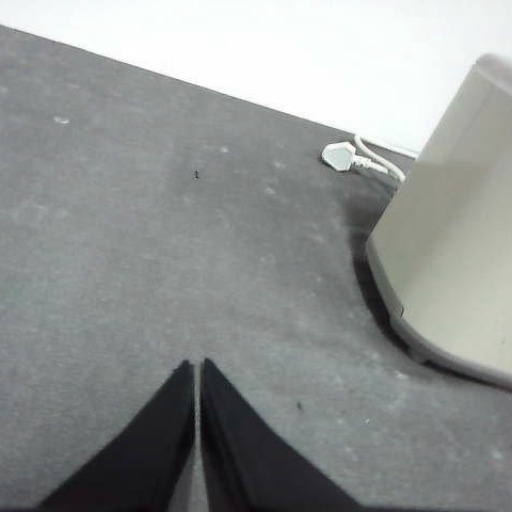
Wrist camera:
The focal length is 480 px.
Query: 8 cm forward along the gripper axis — would that still leave it short of the toaster located at column 473, row 236?
Result: yep
Query: How far to the side of the end effector does the toaster located at column 473, row 236 lie? (in centimetres)
Result: 16.5 to the right
